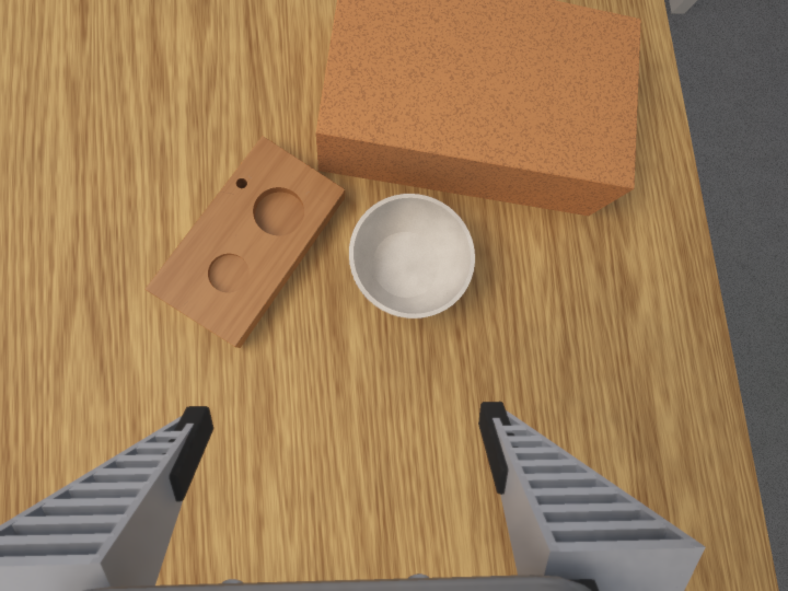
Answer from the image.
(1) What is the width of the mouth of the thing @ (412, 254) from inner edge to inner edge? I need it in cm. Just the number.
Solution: 8.7
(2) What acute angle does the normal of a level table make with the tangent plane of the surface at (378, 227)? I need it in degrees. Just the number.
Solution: 35
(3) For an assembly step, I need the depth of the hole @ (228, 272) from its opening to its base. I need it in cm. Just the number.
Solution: 0.5
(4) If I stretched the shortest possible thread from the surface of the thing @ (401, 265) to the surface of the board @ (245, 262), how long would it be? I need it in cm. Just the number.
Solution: 2.9
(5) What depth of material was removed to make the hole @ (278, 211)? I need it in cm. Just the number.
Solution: 1.0
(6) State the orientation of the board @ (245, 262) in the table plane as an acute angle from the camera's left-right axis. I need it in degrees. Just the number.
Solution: 58
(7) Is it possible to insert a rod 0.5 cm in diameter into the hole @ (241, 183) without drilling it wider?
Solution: Yep.
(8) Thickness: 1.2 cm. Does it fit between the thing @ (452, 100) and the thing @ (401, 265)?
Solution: Yep.
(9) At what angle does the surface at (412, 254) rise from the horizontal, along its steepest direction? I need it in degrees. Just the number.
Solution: 0
